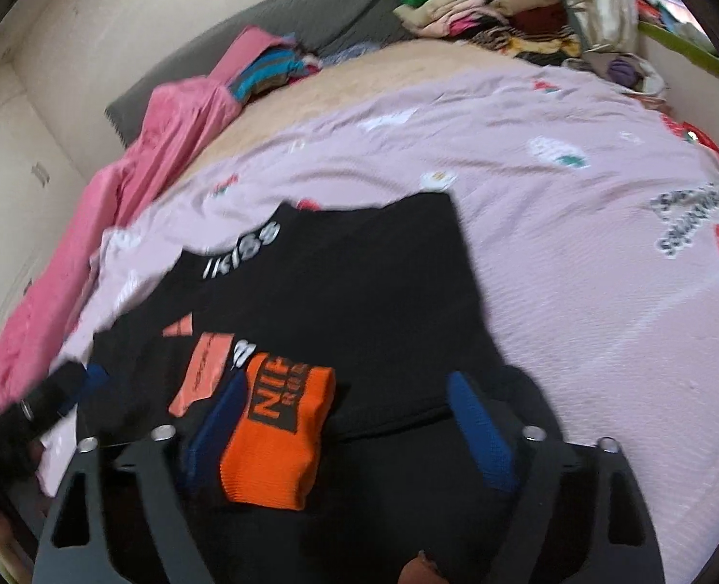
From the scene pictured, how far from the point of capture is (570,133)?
25.2cm

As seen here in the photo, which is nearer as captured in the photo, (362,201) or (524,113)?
(362,201)

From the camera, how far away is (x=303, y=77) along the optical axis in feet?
3.78

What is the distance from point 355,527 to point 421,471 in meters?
0.04

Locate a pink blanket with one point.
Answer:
(158, 141)

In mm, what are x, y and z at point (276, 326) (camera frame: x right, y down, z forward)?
(-58, 24, 199)

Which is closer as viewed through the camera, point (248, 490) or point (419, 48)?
point (248, 490)

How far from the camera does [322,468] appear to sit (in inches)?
5.33

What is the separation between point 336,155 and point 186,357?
297 millimetres

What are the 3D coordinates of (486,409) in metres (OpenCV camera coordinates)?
(0.040, 0.037, 0.082)

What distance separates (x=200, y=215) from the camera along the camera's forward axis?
15.86 inches

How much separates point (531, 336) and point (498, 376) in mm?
37

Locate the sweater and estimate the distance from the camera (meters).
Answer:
(365,292), 0.190 meters

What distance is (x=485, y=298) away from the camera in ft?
0.57

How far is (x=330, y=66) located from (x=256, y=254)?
1.44 metres

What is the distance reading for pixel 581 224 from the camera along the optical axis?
0.18 metres

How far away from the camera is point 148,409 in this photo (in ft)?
0.57

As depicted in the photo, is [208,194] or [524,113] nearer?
[524,113]

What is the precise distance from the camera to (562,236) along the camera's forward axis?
17.8 cm
